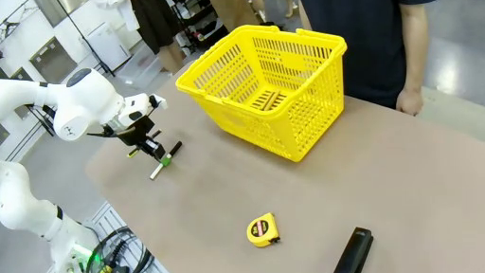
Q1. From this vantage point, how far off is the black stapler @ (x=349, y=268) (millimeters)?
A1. Roughly 542 millimeters

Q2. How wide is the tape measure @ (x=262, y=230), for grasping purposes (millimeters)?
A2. Roughly 58 millimeters

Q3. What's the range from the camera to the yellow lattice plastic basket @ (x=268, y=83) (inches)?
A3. Roughly 37.2 inches

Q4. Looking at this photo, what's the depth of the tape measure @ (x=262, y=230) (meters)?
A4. Roughly 0.661 meters

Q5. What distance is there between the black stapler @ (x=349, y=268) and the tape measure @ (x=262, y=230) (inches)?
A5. Roughly 7.6 inches

